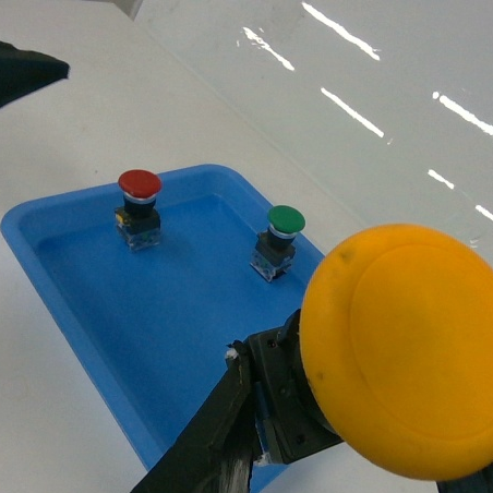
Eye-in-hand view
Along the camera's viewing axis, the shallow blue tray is 38.6 cm out.
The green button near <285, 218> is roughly 3.6 cm across.
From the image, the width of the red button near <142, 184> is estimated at 3.7 cm.
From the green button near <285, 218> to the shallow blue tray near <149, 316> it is 15.5 cm.
